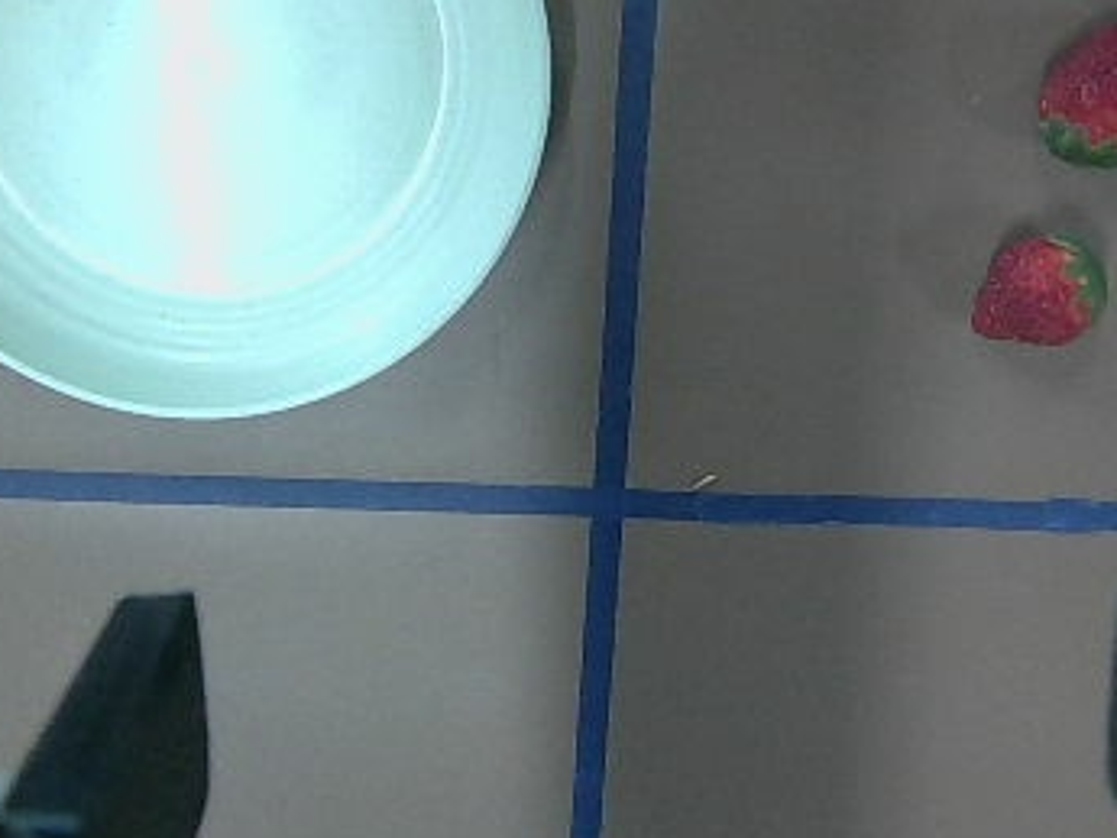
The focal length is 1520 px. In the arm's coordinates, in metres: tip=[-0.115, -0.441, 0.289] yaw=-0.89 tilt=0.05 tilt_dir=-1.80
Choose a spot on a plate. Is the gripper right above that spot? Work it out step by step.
Plate: pixel (179, 30)
Spot straight below the gripper: (578, 143)
Gap right in the picture ~ -0.111 m
Gap up in the picture ~ 0.035 m
Picture right, in the arm's axes = (cos(yaw), sin(yaw)) = (cos(-0.89), sin(-0.89)) = (0.629, -0.777)
Picture up, in the arm's axes = (-sin(yaw), cos(yaw)) = (0.777, 0.629)
Move = gap right * picture right + gap up * picture up = -0.111 * (0.629, -0.777) + 0.035 * (0.777, 0.629) = (-0.043, 0.108) m
Target = tip + move = (-0.115, -0.441) + (-0.043, 0.108) = (-0.158, -0.333) m
Length of the move = sqrt((-0.043)**2 + 0.108**2) = 0.116 m
Lined up (within 0.02 m)? 0.116 >= 0.02, so no
